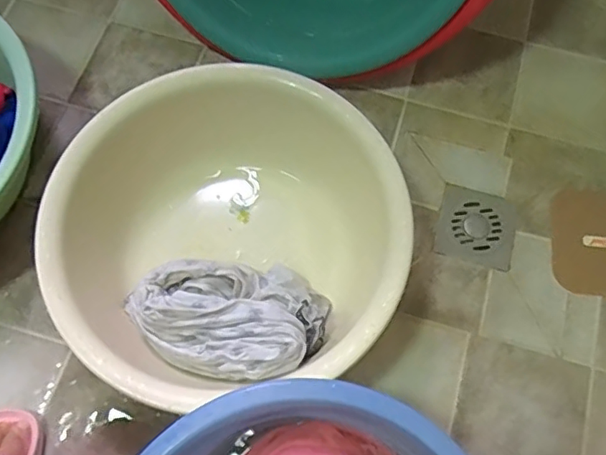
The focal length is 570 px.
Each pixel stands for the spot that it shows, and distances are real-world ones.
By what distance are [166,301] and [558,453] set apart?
0.466m

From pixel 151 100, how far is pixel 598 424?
0.643 meters

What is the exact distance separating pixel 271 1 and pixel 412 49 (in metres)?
0.240

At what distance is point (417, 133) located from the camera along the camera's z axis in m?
0.792

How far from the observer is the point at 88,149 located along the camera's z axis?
2.165 ft

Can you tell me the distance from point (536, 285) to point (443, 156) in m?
0.210

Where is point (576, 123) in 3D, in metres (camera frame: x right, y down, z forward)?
(0.386, -0.147, 0.795)

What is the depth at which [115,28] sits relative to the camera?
2.788 feet

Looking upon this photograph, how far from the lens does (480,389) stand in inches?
26.32

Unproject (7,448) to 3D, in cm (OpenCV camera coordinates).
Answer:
(-31.5, 23.6, 61.7)

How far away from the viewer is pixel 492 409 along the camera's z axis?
2.164ft

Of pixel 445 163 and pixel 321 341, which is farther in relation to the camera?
pixel 445 163

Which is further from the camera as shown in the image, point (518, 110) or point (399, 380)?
point (518, 110)

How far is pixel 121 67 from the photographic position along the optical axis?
82.5 cm

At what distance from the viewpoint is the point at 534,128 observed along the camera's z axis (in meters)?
0.792

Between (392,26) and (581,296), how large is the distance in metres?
0.435

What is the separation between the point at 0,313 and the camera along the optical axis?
0.698 m

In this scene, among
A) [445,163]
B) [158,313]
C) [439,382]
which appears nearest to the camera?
[158,313]

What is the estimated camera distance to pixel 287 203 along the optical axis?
73.1cm

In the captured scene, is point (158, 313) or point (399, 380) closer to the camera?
point (158, 313)

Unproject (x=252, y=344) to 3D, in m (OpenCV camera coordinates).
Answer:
(-0.052, 0.119, 0.582)

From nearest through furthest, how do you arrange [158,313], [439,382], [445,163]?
[158,313] → [439,382] → [445,163]

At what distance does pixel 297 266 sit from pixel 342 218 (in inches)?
3.47
